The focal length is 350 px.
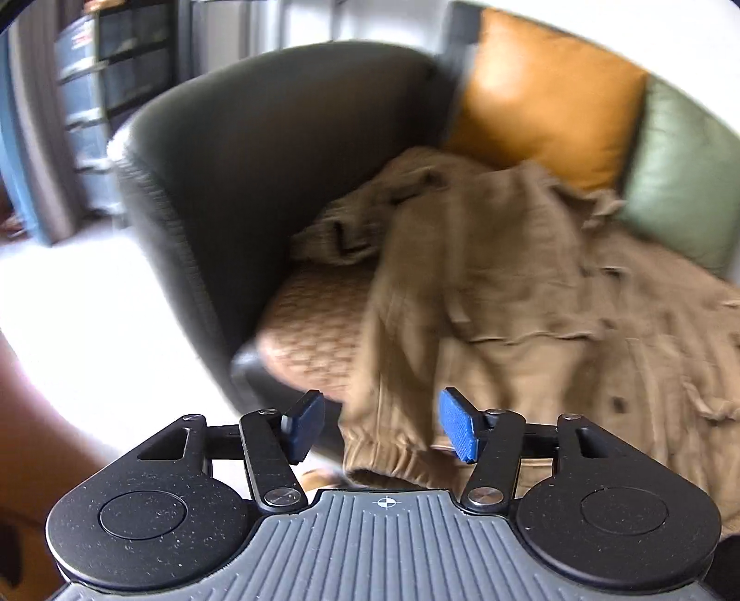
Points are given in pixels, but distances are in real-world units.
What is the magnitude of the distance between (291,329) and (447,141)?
26.08 inches

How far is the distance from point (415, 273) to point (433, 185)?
14.9 centimetres

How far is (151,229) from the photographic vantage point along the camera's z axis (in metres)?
0.21

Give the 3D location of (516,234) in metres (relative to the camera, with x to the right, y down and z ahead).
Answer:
(0.176, -0.117, 0.417)

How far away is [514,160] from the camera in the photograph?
0.67m

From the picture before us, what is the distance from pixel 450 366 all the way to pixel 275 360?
148mm

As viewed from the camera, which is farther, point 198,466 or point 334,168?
point 334,168

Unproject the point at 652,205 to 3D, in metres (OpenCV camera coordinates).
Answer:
(0.630, -0.276, 0.586)

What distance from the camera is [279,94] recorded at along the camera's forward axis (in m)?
0.28

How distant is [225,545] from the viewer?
0.04 metres

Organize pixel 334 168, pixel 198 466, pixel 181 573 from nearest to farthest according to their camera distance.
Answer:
pixel 181 573, pixel 198 466, pixel 334 168

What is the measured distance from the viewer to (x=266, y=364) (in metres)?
0.29

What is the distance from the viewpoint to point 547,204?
448mm

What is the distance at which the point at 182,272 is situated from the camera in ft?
0.79

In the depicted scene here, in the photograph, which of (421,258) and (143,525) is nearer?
(143,525)

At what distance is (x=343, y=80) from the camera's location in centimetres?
37.7

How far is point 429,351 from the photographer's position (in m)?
0.28

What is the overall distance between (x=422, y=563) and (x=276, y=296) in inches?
12.22

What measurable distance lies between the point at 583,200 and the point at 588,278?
20.3 cm

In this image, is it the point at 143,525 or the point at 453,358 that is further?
the point at 453,358

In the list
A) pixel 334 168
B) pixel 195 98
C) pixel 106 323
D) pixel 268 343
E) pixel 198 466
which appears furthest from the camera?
pixel 106 323

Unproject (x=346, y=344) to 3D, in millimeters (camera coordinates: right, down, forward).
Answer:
(-31, 18, 293)

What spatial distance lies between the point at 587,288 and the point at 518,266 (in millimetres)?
105
